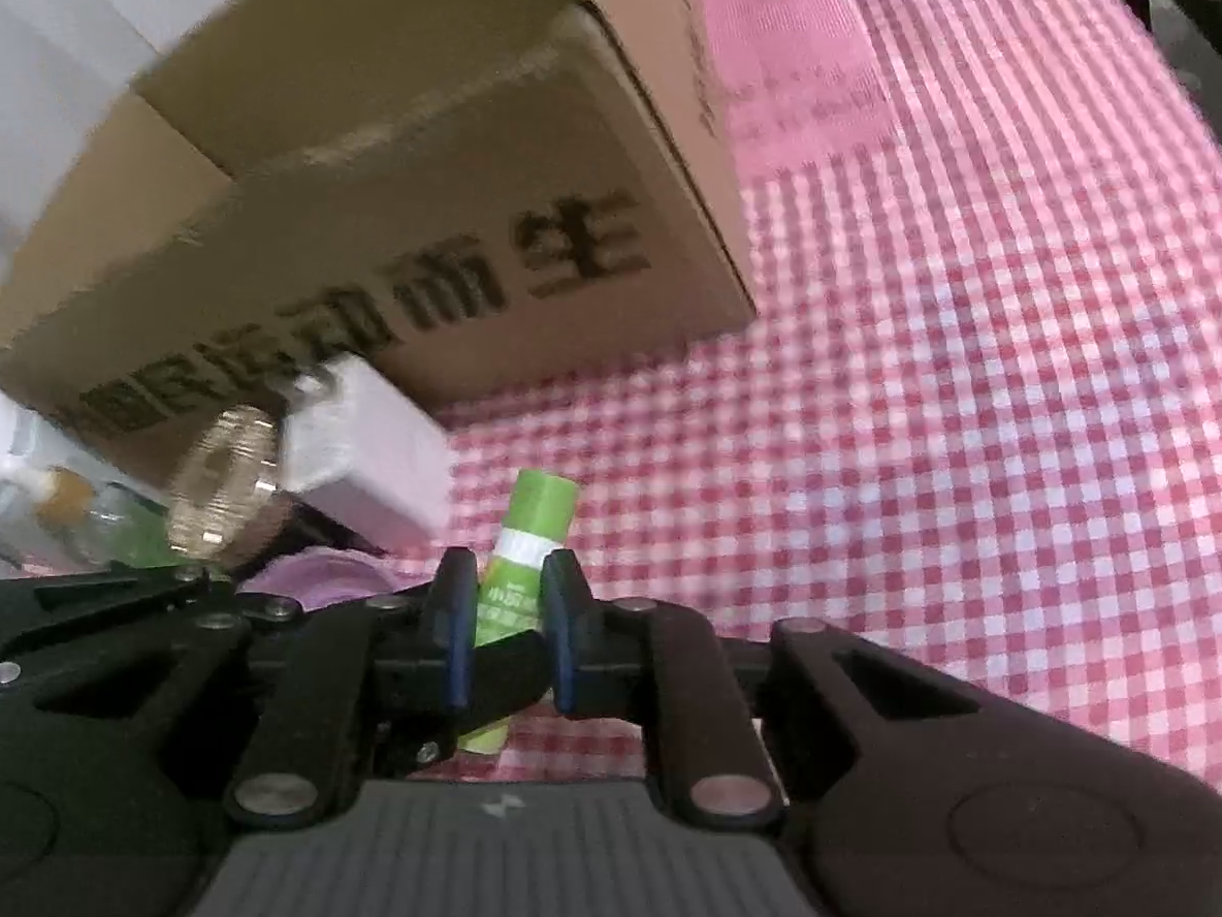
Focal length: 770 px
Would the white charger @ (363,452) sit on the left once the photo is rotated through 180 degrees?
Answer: No
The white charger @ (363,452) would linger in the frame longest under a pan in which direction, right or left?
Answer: Left
